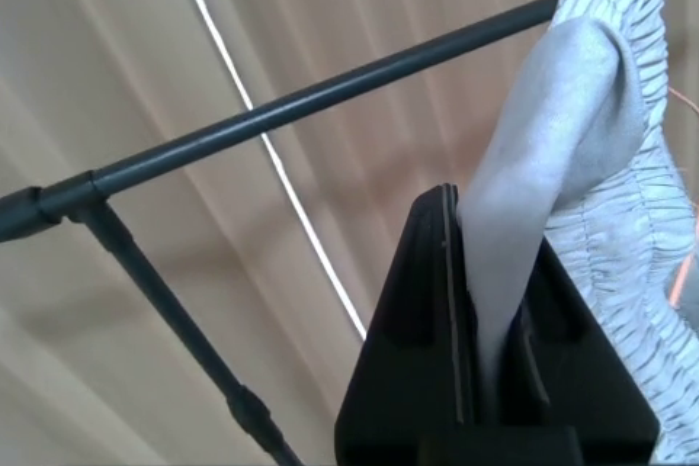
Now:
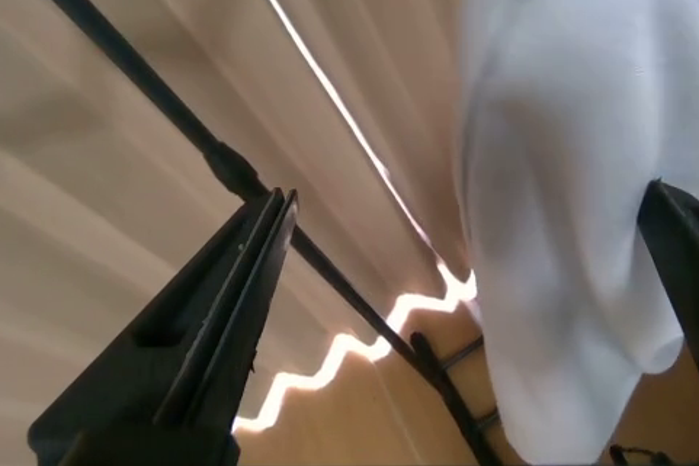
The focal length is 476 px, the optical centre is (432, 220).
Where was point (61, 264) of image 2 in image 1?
[54, 447]
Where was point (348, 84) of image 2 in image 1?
[361, 302]
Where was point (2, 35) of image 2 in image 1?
[82, 258]
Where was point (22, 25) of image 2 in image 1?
[101, 250]
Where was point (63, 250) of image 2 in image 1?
[61, 433]
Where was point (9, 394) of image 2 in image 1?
out of view
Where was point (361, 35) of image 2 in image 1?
[380, 265]
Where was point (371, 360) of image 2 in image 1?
out of view
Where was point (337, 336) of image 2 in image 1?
out of view
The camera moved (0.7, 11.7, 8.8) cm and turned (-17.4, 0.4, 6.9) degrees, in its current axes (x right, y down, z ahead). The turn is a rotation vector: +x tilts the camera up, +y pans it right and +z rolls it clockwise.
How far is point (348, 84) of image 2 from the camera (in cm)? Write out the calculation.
Same point in image 1: (361, 302)
Lens distortion: small
Corrected for the turn = (361, 302) rotated by (17.4, -0.4, -6.9) degrees = (360, 165)
Shift in y = 165 - 84 = 81 px
Pixels from centre = 165 - 220 = -55 px
Depth = (focal length * move down - pixels from centre * move ahead) / shift = (476 * 11.7 - (-55) * 8.8) / 81 = (5569.2 - (-484)) / 81 = 6053.2 / 81 = 74.7 cm
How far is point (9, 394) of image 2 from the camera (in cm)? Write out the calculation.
Same point in image 1: out of view, so can't triangulate
Depth ≈ 79.3 cm
